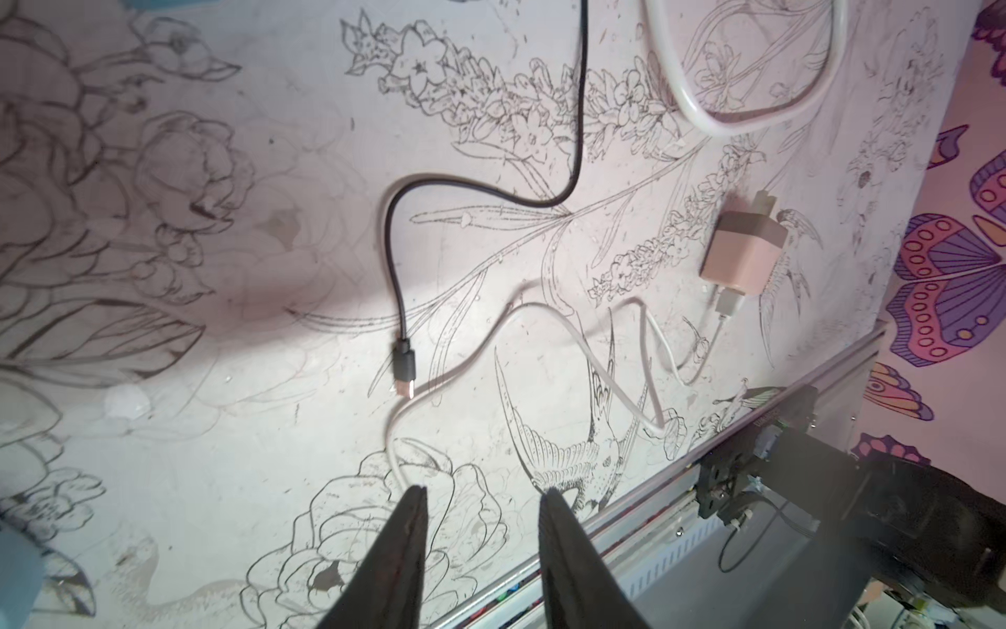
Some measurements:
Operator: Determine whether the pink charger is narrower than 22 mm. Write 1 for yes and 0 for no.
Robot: 0
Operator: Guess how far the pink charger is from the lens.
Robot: It's roughly 223 mm from the lens.
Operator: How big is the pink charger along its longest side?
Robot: 62 mm end to end.
